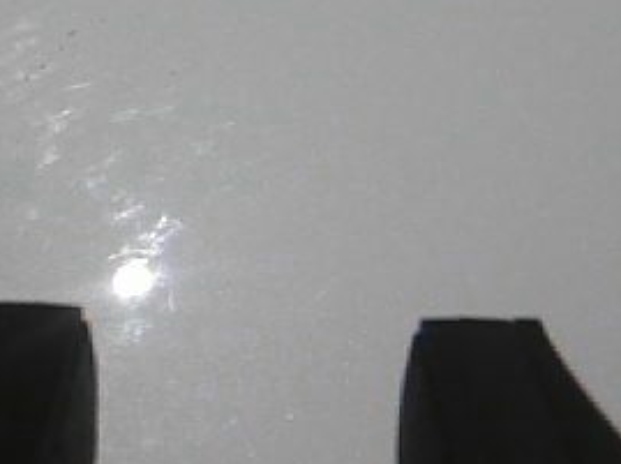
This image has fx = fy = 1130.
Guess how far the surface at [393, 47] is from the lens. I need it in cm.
40.2cm.
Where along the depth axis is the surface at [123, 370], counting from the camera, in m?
0.331m.
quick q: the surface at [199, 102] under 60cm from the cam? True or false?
True.
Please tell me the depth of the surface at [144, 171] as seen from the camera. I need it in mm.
369mm.
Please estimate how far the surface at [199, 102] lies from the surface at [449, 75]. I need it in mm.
88mm.
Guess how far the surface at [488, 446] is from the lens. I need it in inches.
3.8in.
